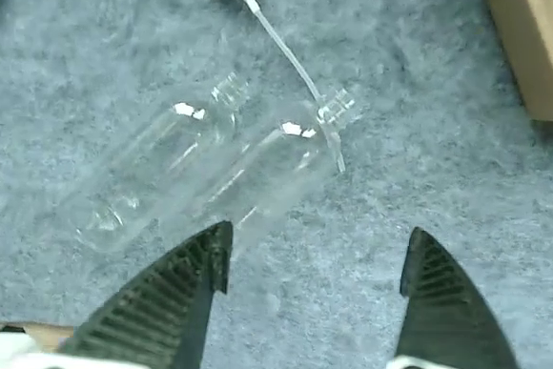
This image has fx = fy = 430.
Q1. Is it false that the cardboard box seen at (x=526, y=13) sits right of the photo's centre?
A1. No

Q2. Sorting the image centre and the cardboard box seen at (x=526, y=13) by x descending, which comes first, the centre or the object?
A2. The object

